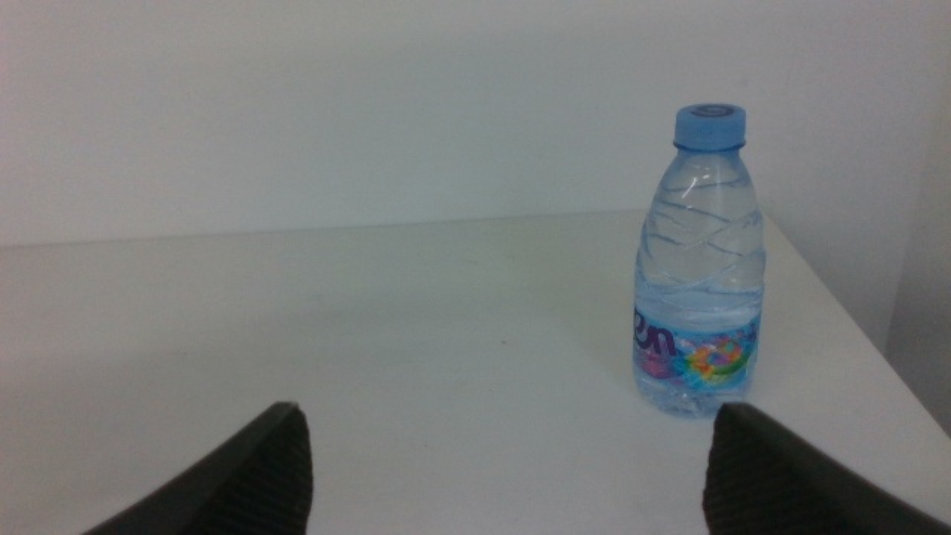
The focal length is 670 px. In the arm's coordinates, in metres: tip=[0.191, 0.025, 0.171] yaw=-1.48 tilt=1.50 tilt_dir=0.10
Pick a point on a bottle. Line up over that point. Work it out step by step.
Bottle: at (702, 254)
Spot straight below the gripper: below the picture
Error right in the picture ≈ 0.101 m
Error up in the picture ≈ 0.214 m
Picture right, in the arm's axes = (cos(yaw), sin(yaw)) = (cos(-1.48), sin(-1.48)) = (0.091, -0.996)
Picture up, in the arm's axes = (-sin(yaw), cos(yaw)) = (0.996, 0.091)
Move = error right × picture right + error up × picture up = 0.101 × (0.091, -0.996) + 0.214 × (0.996, 0.091) = (0.222, -0.081) m
Goal = tip + move = (0.191, 0.025) + (0.222, -0.081) = (0.413, -0.056) m
Distance to move = √(0.222² + (-0.081)²) = 0.236 m
Lined up already (within 0.02 m)? 0.236 ≥ 0.02, so no
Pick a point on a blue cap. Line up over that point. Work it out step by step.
Blue cap: at (711, 124)
Spot straight below the gripper: below the picture
Error right in the picture ≈ 0.102 m
Error up in the picture ≈ 0.218 m
Picture right, in the arm's axes = (cos(yaw), sin(yaw)) = (cos(-1.48), sin(-1.48)) = (0.091, -0.996)
Picture up, in the arm's axes = (-sin(yaw), cos(yaw)) = (0.996, 0.091)
Move = error right × picture right + error up × picture up = 0.102 × (0.091, -0.996) + 0.218 × (0.996, 0.091) = (0.226, -0.082) m
Goal = tip + move = (0.191, 0.025) + (0.226, -0.082) = (0.417, -0.057) m
Distance to move = √(0.226² + (-0.082)²) = 0.240 m
Lined up already (within 0.02 m)? 0.240 ≥ 0.02, so no
